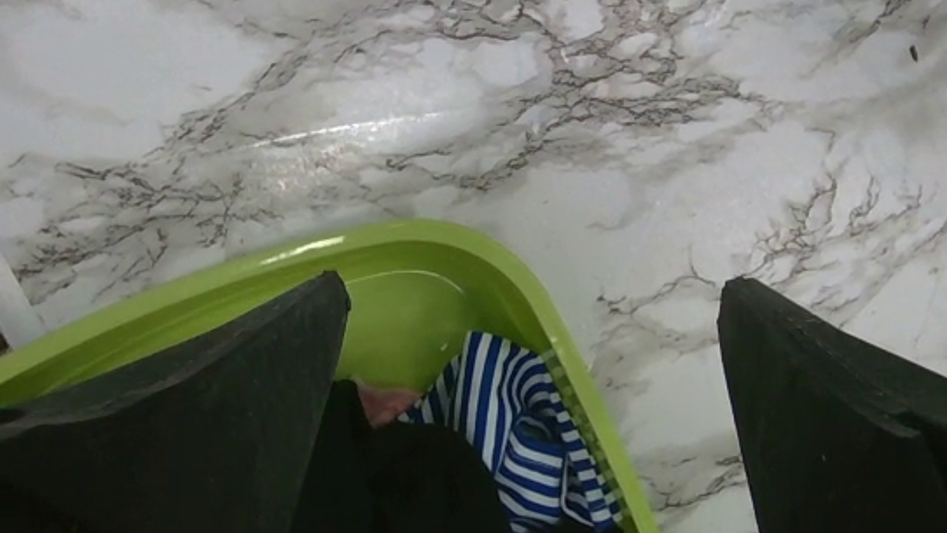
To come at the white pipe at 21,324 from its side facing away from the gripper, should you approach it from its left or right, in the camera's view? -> Left.
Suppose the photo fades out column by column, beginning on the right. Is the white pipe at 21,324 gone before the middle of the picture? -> No.
